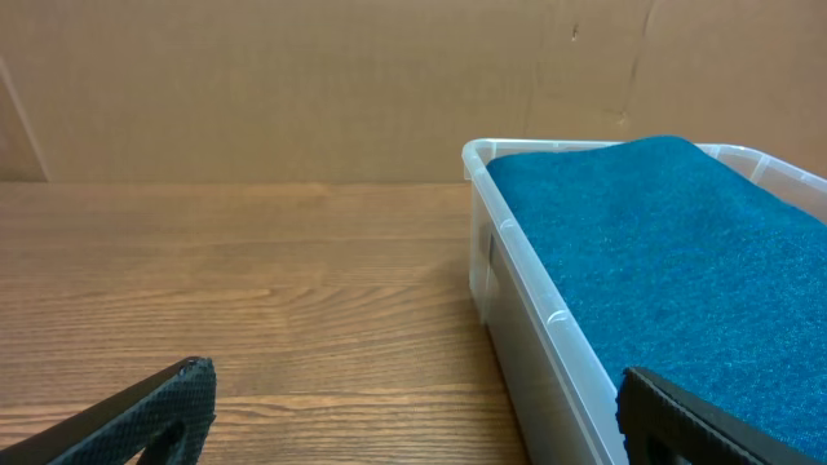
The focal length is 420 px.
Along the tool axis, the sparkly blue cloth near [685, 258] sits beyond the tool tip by 12.8 cm.
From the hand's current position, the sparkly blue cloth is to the right.
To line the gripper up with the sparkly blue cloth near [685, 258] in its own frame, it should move 14.8 cm right and 4.0 cm down.
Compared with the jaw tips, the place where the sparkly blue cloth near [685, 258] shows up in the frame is higher.
